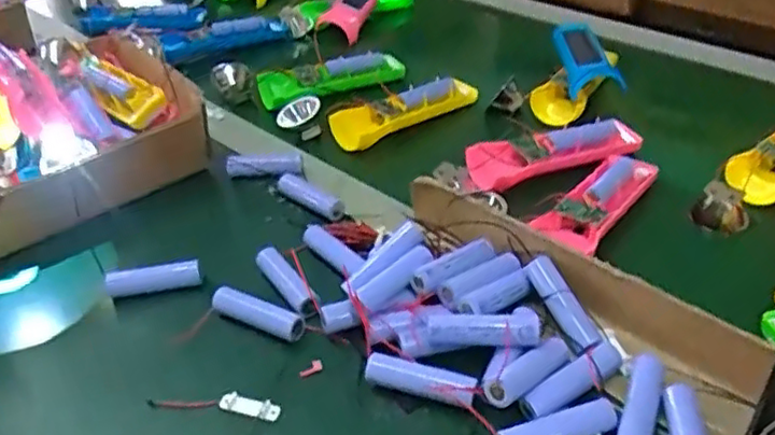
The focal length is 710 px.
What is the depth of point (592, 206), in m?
0.541
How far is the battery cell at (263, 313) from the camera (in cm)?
47.7
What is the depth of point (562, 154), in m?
0.596
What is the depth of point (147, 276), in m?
0.497
